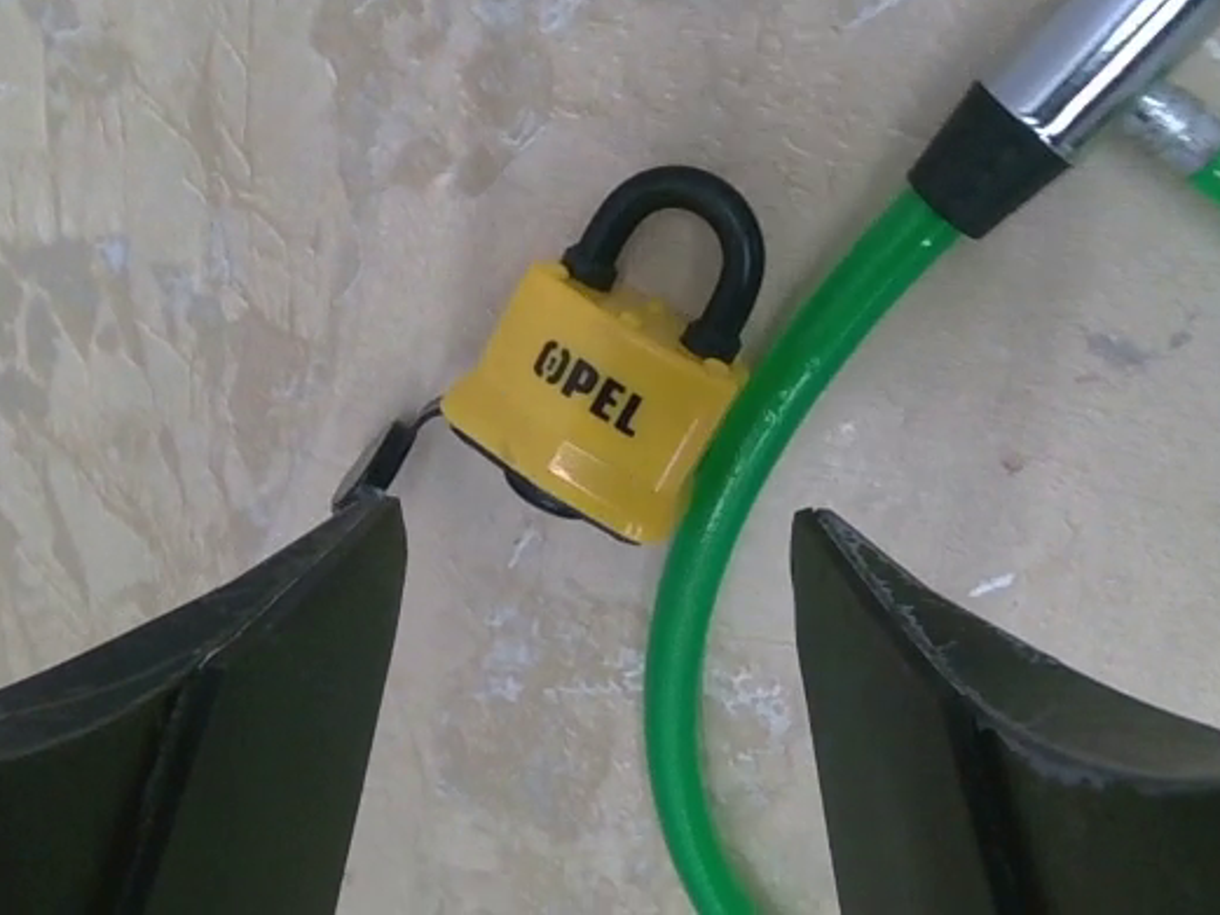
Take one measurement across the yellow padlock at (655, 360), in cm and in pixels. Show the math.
Actual size ≈ 4.3 cm
Edge pixels: (526, 273), (726, 408)
Size in pixels = √((726 - 526)² + (408 - 273)²) = 241 px
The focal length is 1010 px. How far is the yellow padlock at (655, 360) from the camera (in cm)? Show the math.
Depth = focal length × actual size / size in pixels = 1010 × 4.3 / 241 = 18.0 cm
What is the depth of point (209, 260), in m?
0.219
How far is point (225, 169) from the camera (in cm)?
21.0
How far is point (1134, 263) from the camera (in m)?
0.176
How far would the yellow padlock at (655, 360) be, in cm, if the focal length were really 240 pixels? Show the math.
Depth = focal length × actual size / size in pixels = 240 × 4.3 / 241 = 4.3 cm
